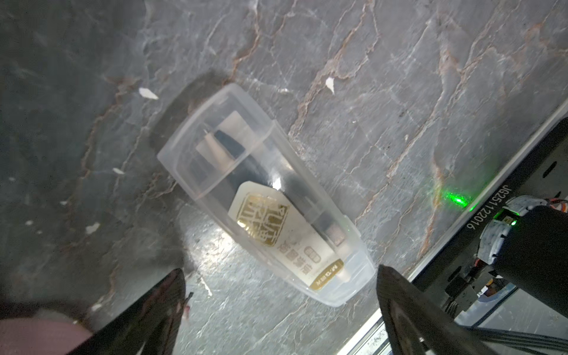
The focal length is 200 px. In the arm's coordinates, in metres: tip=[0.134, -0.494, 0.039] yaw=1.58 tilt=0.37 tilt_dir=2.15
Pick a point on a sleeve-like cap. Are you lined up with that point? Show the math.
Sleeve-like cap: pixel (214, 138)
Going straight down, the gripper lands at: (276, 266)
Offset right in the image ≈ -0.025 m
Offset up in the image ≈ 0.063 m
Image right, in the arm's axes = (cos(yaw), sin(yaw)) = (cos(1.58), sin(1.58)) = (-0.009, 1.000)
Image up, in the arm's axes = (-sin(yaw), cos(yaw)) = (-1.000, -0.009)
Move = offset right × image right + offset up × image up = -0.025 × (-0.009, 1.000) + 0.063 × (-1.000, -0.009) = (-0.063, -0.026) m
New position = tip + move = (0.134, -0.494) + (-0.063, -0.026) = (0.071, -0.520) m
Length of the move = √((-0.063)² + (-0.026)²) = 0.068 m
Lined up (within 0.02 m)? 0.068 ≥ 0.02, so no
